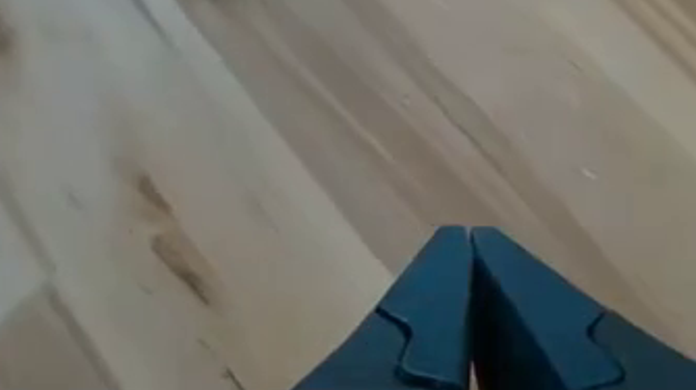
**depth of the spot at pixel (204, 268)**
22.7 cm

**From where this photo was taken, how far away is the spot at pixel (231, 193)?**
22.8 cm

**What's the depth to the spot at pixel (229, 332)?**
22.1 cm

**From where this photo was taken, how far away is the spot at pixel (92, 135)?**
24.8 cm

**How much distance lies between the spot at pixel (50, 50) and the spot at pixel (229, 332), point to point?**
12.9 cm

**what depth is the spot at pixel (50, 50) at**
26.1 cm

